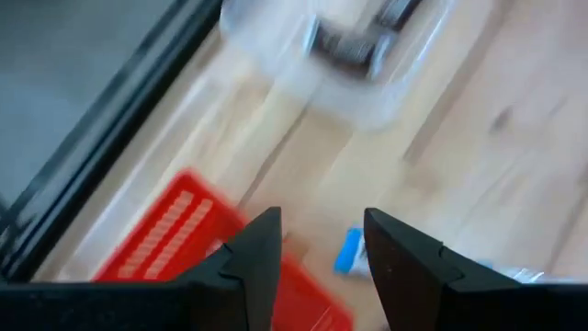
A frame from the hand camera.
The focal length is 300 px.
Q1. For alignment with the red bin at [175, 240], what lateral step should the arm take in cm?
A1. Left: 10.8 centimeters

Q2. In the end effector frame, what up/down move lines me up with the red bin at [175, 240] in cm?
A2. Down: 8.2 centimeters

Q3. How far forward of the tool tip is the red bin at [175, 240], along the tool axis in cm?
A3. 10.9 centimeters

